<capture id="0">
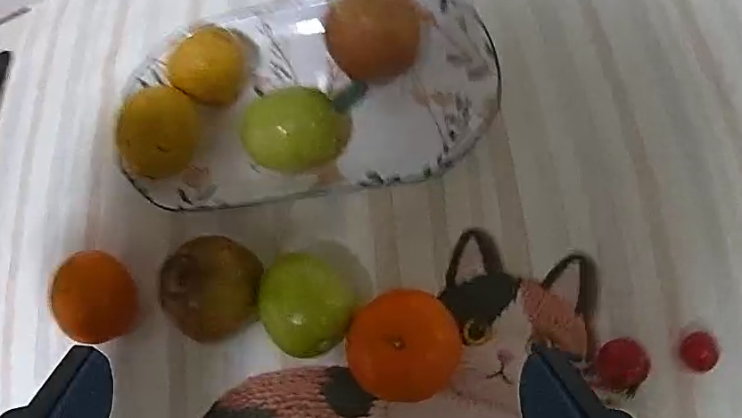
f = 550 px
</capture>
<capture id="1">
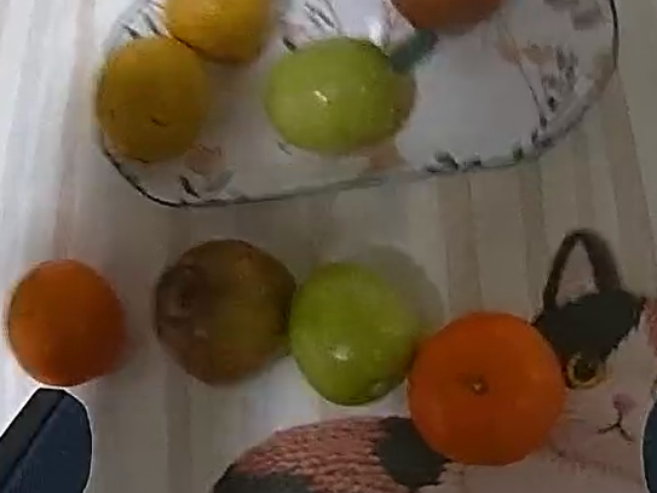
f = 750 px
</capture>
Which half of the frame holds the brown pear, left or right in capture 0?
left
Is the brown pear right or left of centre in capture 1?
left
